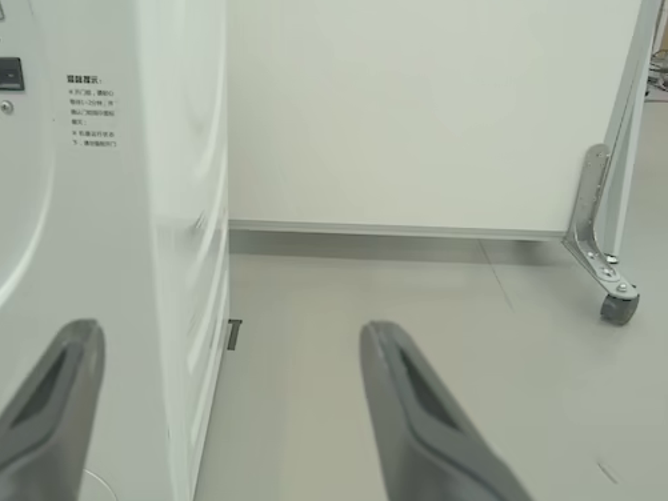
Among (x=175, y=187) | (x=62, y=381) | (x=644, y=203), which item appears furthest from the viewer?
(x=644, y=203)

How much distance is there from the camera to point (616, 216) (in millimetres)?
1165

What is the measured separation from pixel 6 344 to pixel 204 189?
264 millimetres

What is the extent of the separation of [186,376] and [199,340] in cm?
8.9

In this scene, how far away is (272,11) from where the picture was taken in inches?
38.50

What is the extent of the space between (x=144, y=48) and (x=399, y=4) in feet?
2.19

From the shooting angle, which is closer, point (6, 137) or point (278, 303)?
point (6, 137)

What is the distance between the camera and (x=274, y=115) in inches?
40.79

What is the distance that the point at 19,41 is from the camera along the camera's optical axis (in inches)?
15.37

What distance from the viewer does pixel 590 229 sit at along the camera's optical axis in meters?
1.14

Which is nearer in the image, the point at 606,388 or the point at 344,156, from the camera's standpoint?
the point at 606,388

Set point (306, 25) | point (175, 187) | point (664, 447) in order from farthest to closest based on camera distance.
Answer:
point (306, 25) → point (664, 447) → point (175, 187)

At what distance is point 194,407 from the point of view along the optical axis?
599mm

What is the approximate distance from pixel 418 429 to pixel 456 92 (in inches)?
39.35

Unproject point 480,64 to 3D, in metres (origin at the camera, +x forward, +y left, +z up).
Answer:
(1.034, -0.202, 0.264)

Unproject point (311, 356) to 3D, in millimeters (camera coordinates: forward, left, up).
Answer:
(907, 33, -146)

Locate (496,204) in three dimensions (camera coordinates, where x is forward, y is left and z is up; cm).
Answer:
(112.4, -25.0, 7.0)

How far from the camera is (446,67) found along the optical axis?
103.1 centimetres

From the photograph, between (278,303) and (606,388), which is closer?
(606,388)

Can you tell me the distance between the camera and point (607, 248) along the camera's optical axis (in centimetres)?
118.2

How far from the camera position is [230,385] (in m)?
0.83

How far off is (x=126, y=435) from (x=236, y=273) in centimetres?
62.7

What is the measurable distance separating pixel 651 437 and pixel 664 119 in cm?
154.0
